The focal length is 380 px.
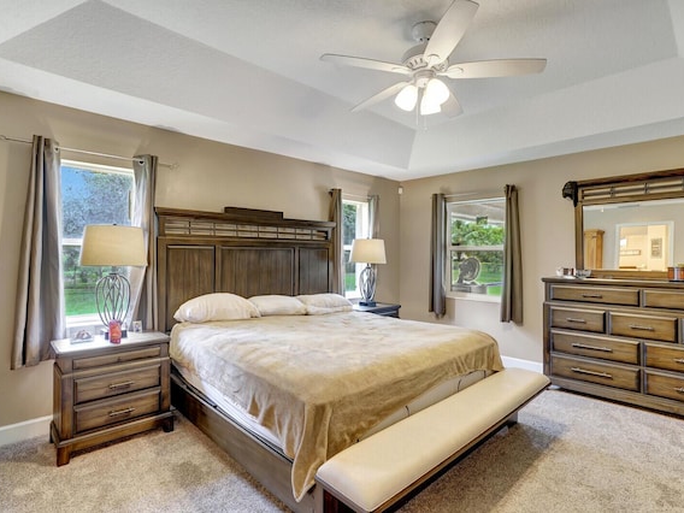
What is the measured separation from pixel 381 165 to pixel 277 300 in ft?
7.22

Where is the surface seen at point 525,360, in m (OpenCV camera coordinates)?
(2.22, 1.26, 4.60)

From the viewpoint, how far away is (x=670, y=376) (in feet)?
10.7

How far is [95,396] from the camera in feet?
8.34

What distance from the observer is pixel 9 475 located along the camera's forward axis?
2285 millimetres

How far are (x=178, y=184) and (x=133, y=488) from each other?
2.53 meters

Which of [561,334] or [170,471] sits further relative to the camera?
[561,334]

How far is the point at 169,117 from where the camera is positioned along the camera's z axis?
3181 millimetres

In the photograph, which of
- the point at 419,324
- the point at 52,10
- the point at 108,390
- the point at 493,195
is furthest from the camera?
the point at 493,195

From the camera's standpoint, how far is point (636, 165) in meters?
3.91

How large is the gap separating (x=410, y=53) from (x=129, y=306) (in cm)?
295

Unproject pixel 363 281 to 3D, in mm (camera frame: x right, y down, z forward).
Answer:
(293, 347, 5305)

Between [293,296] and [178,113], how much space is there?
2.20m

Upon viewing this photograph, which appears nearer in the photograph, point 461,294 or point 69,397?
point 69,397

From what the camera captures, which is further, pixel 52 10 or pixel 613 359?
pixel 613 359

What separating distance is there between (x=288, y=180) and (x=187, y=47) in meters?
1.95

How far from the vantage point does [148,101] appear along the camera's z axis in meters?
2.87

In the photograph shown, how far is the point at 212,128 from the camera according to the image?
11.3ft

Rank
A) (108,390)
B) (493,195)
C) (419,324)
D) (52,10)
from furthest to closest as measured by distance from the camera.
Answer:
(493,195) > (419,324) > (108,390) > (52,10)

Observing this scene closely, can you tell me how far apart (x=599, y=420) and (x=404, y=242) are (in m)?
3.33

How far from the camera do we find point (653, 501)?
83.9 inches

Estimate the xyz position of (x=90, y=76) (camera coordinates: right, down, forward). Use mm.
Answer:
(-1751, -1255, 2573)

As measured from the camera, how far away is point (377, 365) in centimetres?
212
